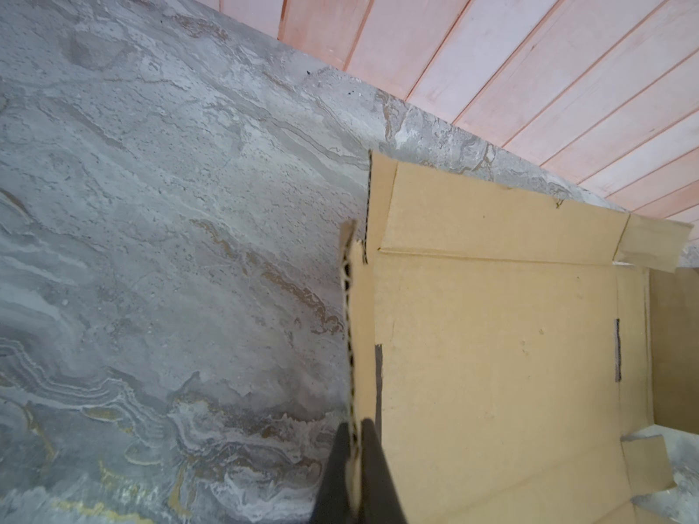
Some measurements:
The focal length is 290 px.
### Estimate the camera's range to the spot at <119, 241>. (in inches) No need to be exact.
7 in

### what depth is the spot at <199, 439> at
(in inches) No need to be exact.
6 in

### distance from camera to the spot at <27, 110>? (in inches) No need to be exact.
7 in

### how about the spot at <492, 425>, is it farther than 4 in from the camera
Yes

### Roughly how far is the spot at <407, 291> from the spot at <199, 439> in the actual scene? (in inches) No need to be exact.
6 in

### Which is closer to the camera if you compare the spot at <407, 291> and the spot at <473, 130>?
The spot at <407, 291>

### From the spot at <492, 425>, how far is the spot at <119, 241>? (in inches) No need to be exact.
11 in

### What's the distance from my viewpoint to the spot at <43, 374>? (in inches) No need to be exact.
6 in

